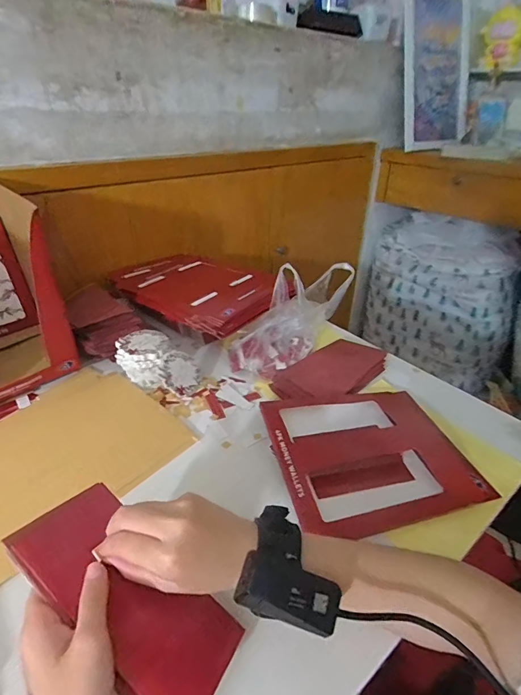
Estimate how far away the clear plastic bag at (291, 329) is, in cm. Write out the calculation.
Opposite edges: (341, 262), (264, 381)
Physical span ≈ 23.8 cm
Span in pixels = √((341 - 264)² + (381 - 262)²) = 142 px
Focal length ≈ 400 px
Depth = focal length · physical span / span in pixels = 400 · 23.8 / 142 = 67.0 cm
